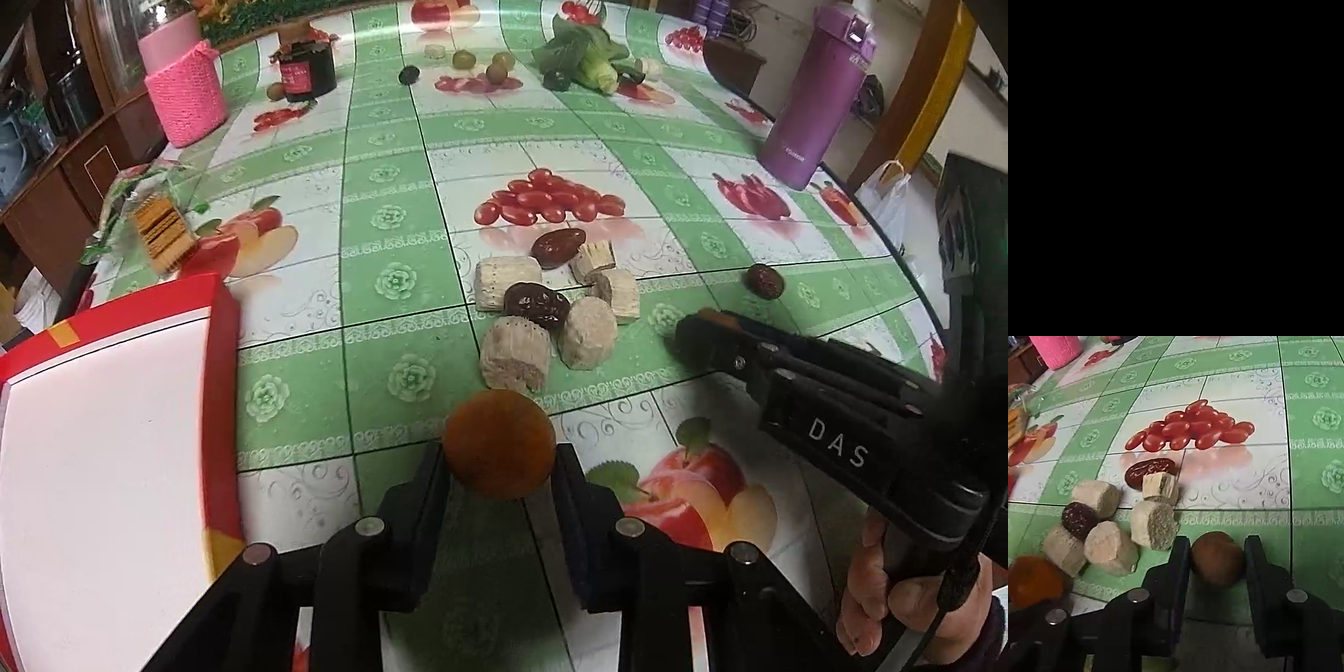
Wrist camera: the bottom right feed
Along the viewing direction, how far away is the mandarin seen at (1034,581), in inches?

4.4 in

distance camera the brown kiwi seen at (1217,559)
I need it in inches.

4.4 in

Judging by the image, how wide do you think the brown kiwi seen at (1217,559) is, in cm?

2.7 cm

